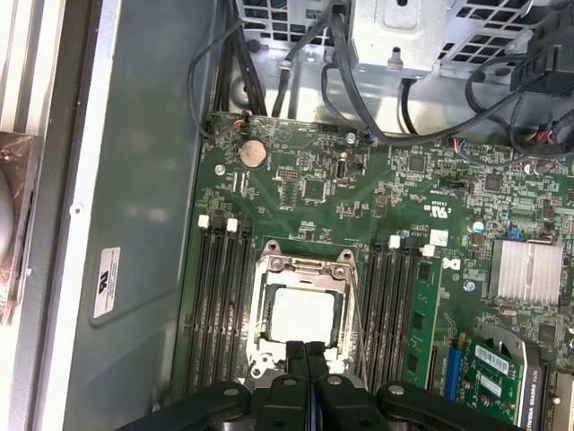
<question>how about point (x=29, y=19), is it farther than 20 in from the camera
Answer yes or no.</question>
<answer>No</answer>
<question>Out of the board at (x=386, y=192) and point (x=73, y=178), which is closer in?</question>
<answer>point (x=73, y=178)</answer>
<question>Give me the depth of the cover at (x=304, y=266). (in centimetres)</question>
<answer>25.8</answer>
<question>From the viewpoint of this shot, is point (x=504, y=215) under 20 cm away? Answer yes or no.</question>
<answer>No</answer>
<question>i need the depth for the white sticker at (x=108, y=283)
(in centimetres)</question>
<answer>15.9</answer>
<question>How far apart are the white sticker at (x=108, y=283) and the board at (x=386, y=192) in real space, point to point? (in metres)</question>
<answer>0.193</answer>
